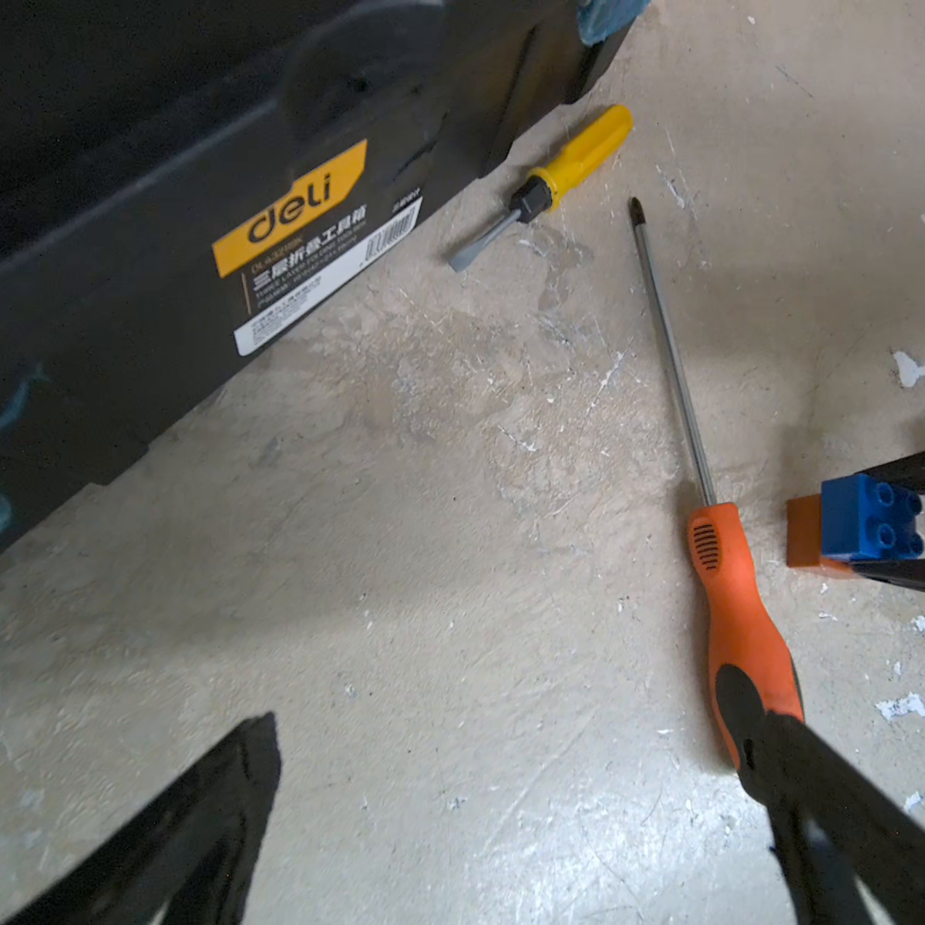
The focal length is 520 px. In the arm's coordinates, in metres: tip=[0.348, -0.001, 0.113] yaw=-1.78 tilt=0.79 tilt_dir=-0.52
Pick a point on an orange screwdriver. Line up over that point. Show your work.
Orange screwdriver: at (748, 644)
Going straight down, the gripper lands at: (443, 678)
Offset right in the picture ≈ 0.115 m
Offset up in the picture ≈ 0.010 m
Picture right, in the arm's axes = (cos(yaw), sin(yaw)) = (cos(-1.78), sin(-1.78)) = (-0.208, -0.978)
Picture up, in the arm's axes = (-sin(yaw), cos(yaw)) = (0.978, -0.208)
Move = offset right * picture right + offset up * picture up = 0.115 * (-0.208, -0.978) + 0.010 * (0.978, -0.208) = (-0.014, -0.115) m
Goal = tip + move = (0.348, -0.001) + (-0.014, -0.115) = (0.334, -0.116) m
Distance to move = sqrt((-0.014)^2 + (-0.115)^2) = 0.116 m
Lined up already (within 0.02 m)? 0.116 >= 0.02, so no
